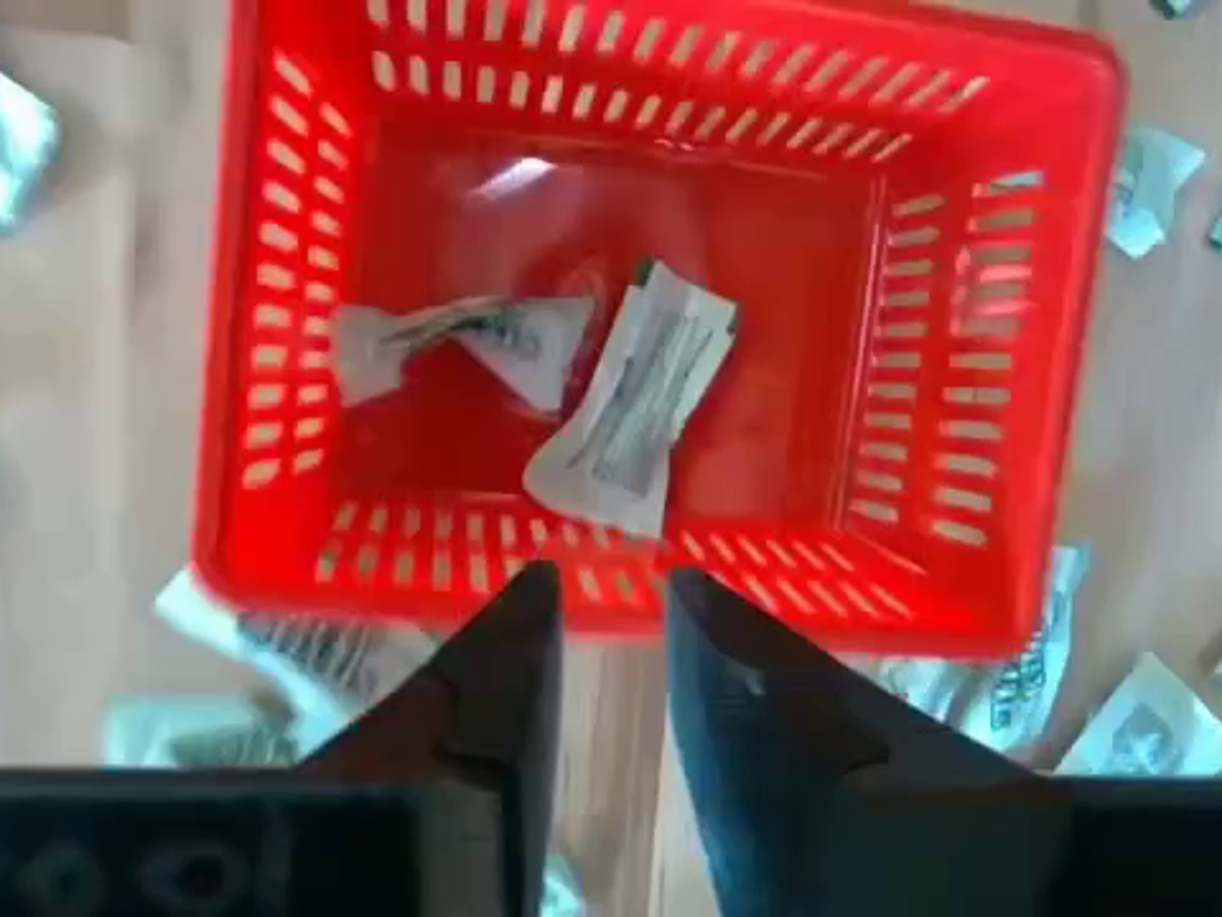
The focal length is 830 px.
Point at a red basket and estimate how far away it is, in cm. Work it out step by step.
Pixel: (301, 304)
Opposite edges: (211, 285), (1080, 339)
Span in pixels = sqrt((1080 - 211)^2 + (339 - 285)^2) = 871 px
Actual span: about 15.1 cm
Depth = focal length * actual span / span in pixels = 830 * 15.1 / 871 = 14.4 cm
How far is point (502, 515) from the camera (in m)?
0.185
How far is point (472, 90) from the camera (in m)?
0.171
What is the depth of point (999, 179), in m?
0.165
